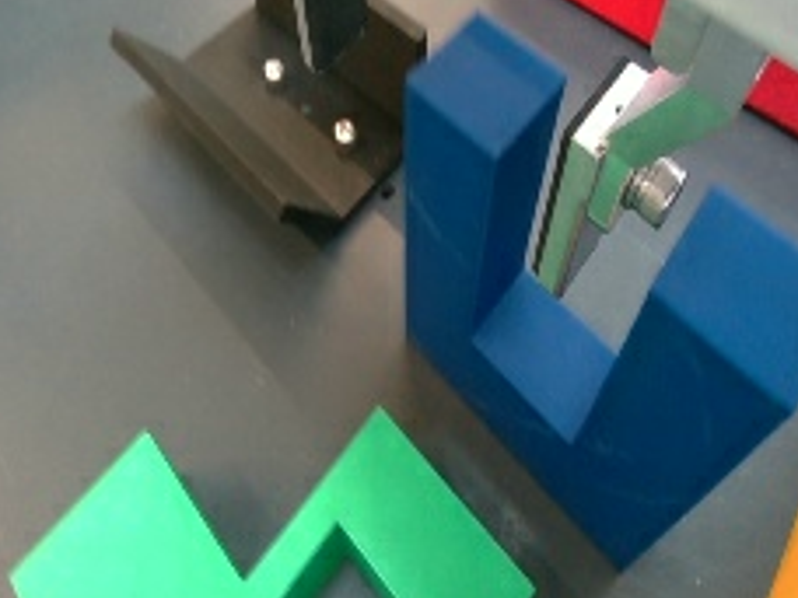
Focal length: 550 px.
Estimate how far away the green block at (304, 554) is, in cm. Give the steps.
Real size ≈ 13.6 cm
Endpoints: (29, 554), (505, 554)
Apparent size = 505 − 29 = 476 px
Distance from the camera = focal length × real size ÷ apparent size = 550 × 13.6 ÷ 476 = 15.7 cm
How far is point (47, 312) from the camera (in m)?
0.23
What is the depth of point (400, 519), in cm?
16.0
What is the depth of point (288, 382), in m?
0.21
